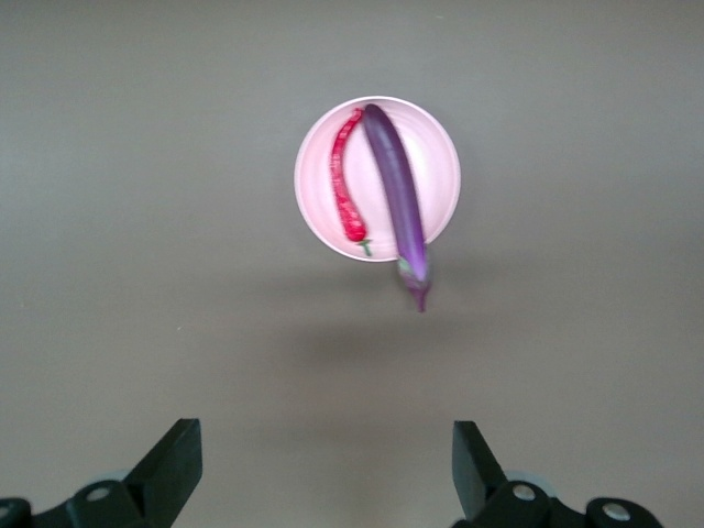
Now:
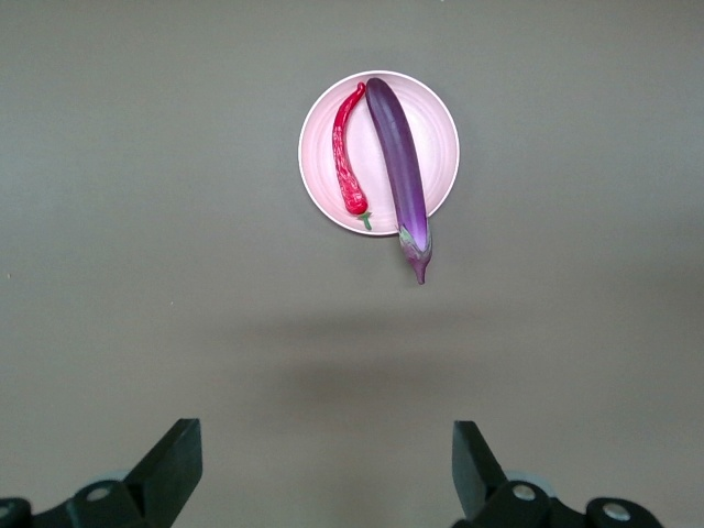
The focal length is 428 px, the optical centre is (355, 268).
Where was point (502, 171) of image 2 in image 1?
[503, 192]
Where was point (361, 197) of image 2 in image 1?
[360, 224]
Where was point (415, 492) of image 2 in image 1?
[419, 504]
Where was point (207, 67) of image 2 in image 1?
[201, 95]
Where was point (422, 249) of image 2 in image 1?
[422, 279]
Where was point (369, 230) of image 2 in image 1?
[368, 257]
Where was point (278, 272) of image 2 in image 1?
[280, 297]
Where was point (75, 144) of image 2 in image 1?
[75, 176]
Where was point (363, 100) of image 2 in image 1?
[360, 126]
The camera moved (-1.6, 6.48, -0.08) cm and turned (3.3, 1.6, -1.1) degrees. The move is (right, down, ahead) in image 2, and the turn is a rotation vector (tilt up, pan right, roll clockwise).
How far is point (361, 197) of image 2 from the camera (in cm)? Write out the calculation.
In image 1: (360, 224)
Lens distortion: small
With the camera's turn undone = (360, 224) rotated by (-3.3, -1.6, 1.1) degrees = (349, 249)
Shift in y = 249 − 197 = 52 px
Pixels from centre = 249 − 268 = -19 px
Depth = (focal length × move down − pixels from centre × move ahead) ÷ shift = (428 × 6.48 − (-19) × (-0.08)) ÷ 52 = (2773.44 − 1.52) ÷ 52 = 2771.92 ÷ 52 = 53.3 cm
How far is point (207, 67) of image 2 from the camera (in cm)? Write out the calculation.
In image 1: (201, 95)
Lens distortion: small
With the camera's turn undone = (201, 95) rotated by (-3.3, -1.6, 1.1) degrees = (194, 118)
Shift in y = 118 − 67 = 51 px
Pixels from centre = 118 − 268 = -150 px
Depth = (focal length × move down − pixels from centre × move ahead) ÷ shift = (428 × 6.48 − (-150) × (-0.08)) ÷ 51 = (2773.44 − 12) ÷ 51 = 2761.44 ÷ 51 = 54.1 cm
